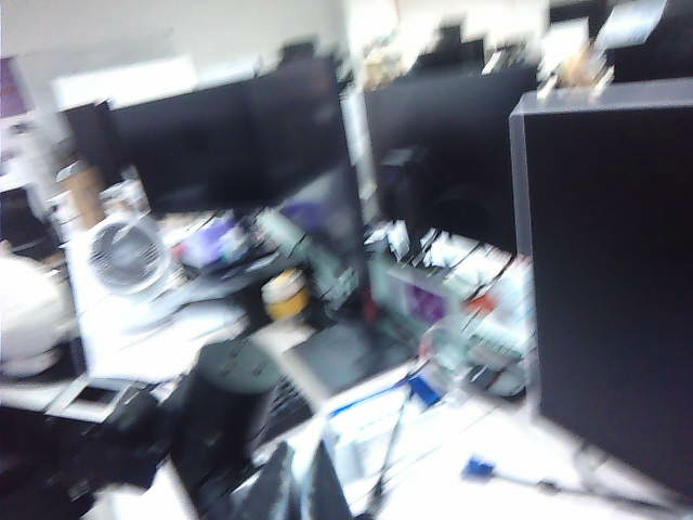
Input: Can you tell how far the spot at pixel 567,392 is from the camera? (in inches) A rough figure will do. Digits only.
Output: 18
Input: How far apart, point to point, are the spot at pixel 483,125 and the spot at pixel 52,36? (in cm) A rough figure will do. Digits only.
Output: 644
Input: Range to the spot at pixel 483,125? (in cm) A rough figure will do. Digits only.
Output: 82
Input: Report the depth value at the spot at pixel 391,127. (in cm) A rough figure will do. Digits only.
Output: 102
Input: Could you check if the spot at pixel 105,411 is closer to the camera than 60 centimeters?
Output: yes
